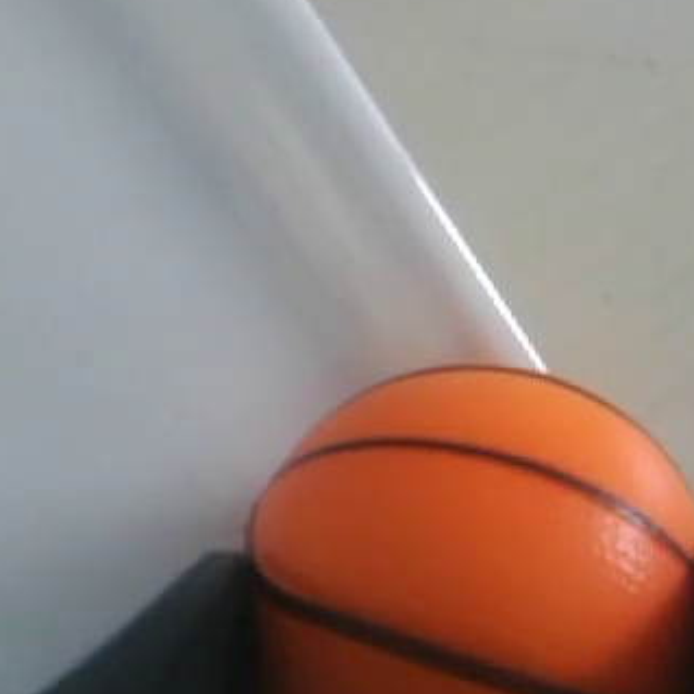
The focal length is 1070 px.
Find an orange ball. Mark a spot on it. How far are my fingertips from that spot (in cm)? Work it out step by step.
Where the fingertips would meet: pixel (487, 674), depth ~ 12.0 cm
Orange ball: pixel (471, 623), depth ~ 10.3 cm
Forward = object depth - fingertip depth = 10.3 - 12.0 = -1.7 cm
Right of the fingertips ~ -0.2 cm
Down from the fingertips ~ -0.9 cm
Straight-line distance = sqrt(forward**2 + right**2 + down**2) = sqrt((-1.7)**2 + (-0.2)**2 + (-0.9)**2) = 1.9 cm
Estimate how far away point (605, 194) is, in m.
0.17
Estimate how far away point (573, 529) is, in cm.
10.6
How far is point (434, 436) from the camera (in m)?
0.11
